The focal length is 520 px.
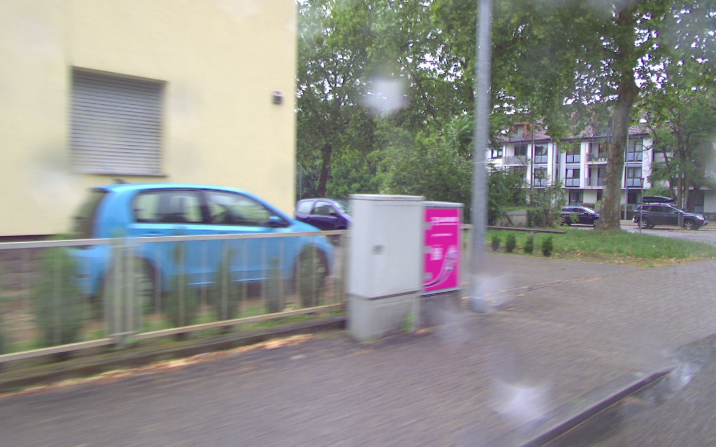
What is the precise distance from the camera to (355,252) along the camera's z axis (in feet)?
17.0

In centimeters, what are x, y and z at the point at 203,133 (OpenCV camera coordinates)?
(-263, -148, 877)

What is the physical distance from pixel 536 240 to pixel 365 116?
21648mm

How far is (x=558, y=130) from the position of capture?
30.2m

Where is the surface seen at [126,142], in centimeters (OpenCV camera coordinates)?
(-370, -125, 823)

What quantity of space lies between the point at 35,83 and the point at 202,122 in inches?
97.7

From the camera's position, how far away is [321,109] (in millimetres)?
35942

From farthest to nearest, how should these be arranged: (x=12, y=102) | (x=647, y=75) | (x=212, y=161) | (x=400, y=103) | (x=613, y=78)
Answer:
(x=400, y=103) > (x=647, y=75) > (x=613, y=78) > (x=212, y=161) > (x=12, y=102)

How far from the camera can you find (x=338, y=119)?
37.2 metres

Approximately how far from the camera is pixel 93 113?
7.86 meters

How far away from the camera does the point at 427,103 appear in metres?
29.3

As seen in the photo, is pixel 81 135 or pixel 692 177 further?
pixel 692 177

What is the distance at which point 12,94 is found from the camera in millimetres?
6926

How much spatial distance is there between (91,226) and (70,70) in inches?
128

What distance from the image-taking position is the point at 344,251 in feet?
18.0

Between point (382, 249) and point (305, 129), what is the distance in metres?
33.1

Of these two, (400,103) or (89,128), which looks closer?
(89,128)

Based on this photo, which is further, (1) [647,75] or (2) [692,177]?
(2) [692,177]

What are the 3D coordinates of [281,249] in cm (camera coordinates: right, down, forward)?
(-102, 34, 694)

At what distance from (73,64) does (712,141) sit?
47626mm

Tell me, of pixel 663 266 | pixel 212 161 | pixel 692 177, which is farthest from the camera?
pixel 692 177

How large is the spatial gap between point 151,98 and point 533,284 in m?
6.76

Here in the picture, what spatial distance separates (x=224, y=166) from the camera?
29.8ft
